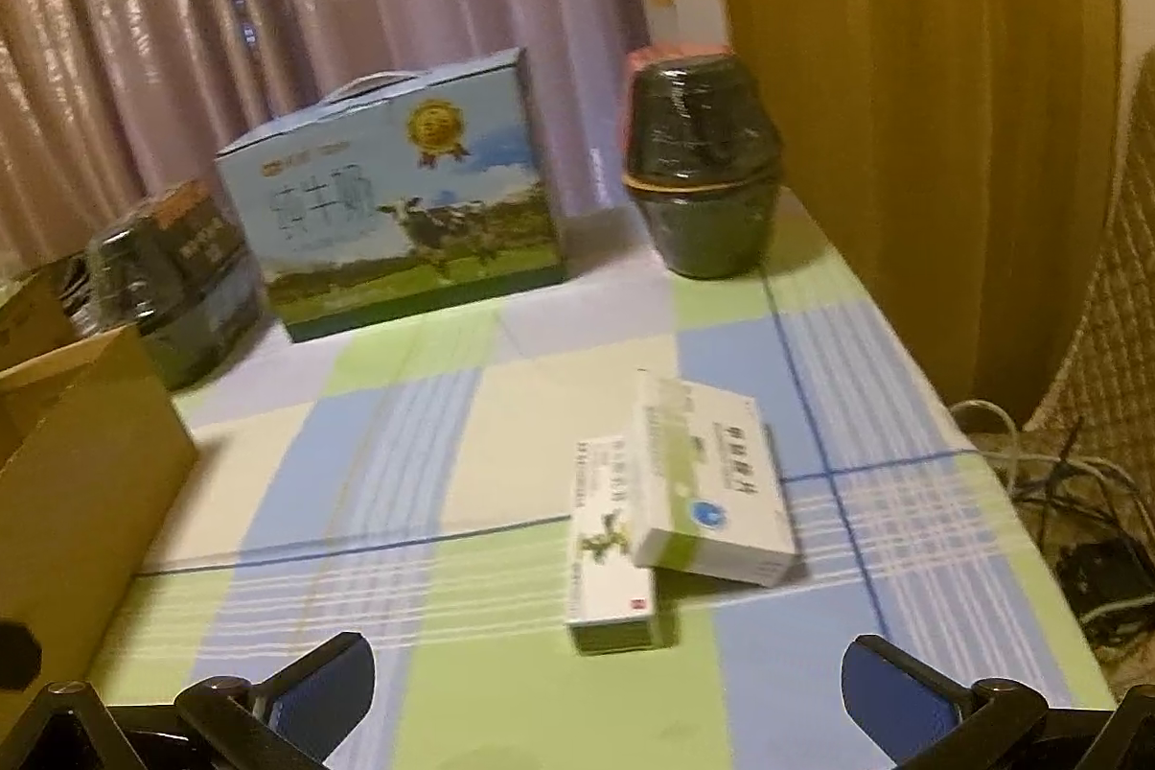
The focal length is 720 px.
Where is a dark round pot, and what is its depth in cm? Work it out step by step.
Position in the image: (704, 231)
Opposite edges: (649, 233), (772, 224)
Size in pixels = √((772 - 649)² + (233 - 224)²) = 123 px
Physical size ≈ 9.9 cm
Distance = focal length · physical size / size in pixels = 720 · 9.9 / 123 = 58.0 cm
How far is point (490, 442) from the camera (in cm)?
45.9
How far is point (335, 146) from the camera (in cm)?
51.6
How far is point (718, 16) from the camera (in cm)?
63.4
